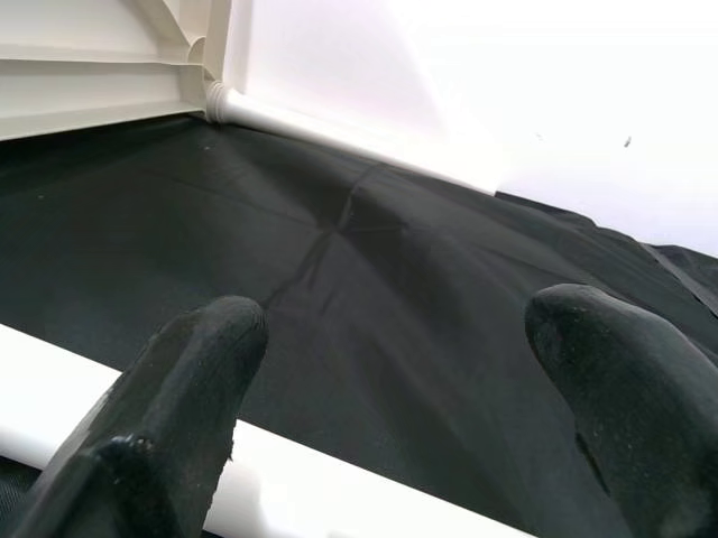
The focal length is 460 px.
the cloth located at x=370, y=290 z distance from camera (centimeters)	25.7
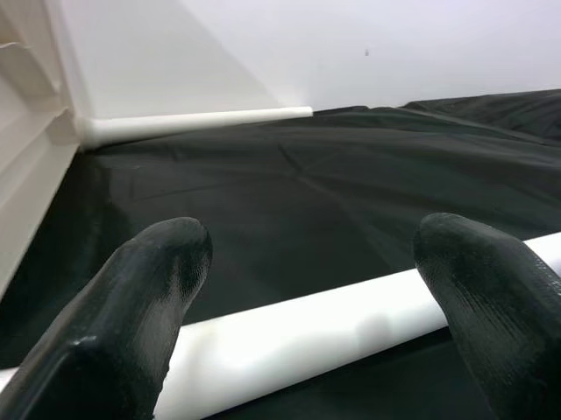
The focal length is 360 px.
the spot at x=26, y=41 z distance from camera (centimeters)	37.7
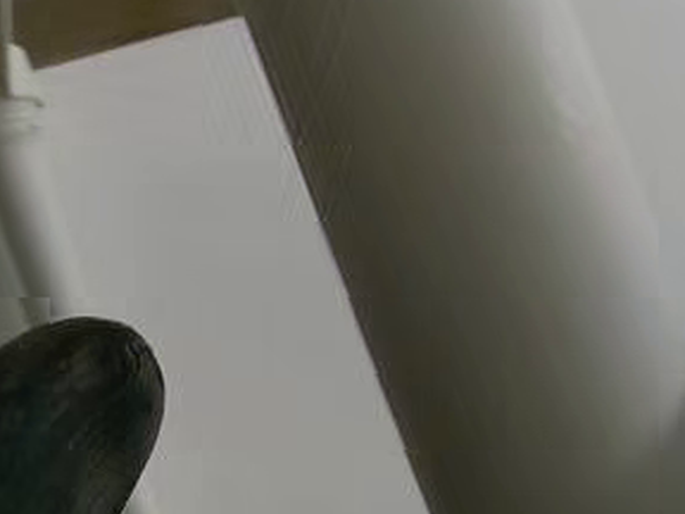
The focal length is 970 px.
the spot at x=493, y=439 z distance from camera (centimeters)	8.0
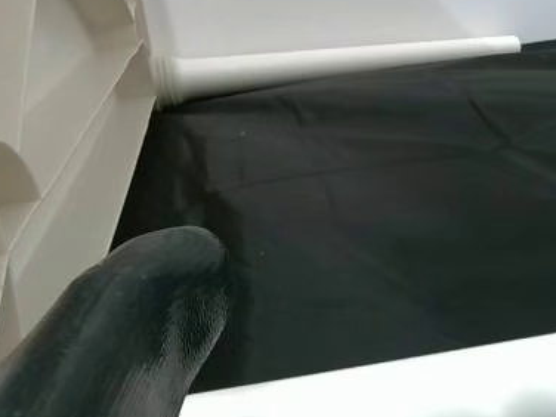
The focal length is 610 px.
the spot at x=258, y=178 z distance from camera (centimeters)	36.9
